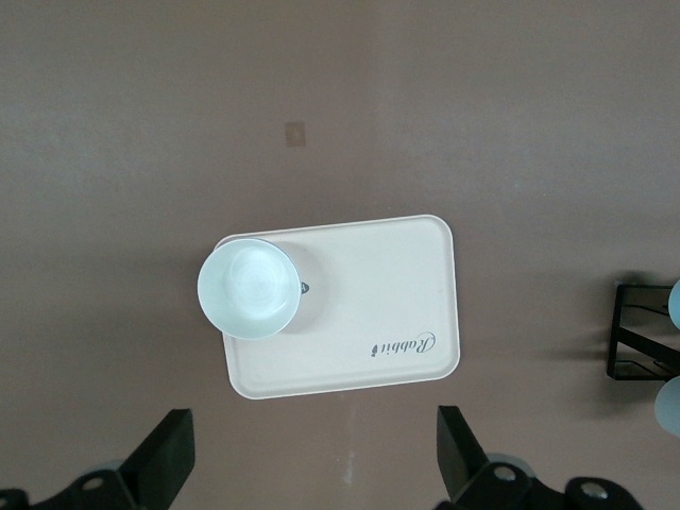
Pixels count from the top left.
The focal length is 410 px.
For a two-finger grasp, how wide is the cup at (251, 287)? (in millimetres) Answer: 119mm
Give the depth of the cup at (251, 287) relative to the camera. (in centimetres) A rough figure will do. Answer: 52cm
